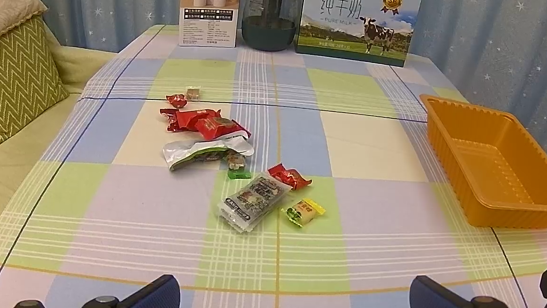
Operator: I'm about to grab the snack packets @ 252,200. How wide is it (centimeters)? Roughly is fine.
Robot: 4 centimeters wide.
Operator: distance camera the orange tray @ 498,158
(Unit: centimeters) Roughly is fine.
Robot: 57 centimeters or so.
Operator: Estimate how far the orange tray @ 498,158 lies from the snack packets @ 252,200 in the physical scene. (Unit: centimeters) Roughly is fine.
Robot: That's roughly 46 centimeters.
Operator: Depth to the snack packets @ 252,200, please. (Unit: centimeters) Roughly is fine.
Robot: Its depth is about 38 centimeters.
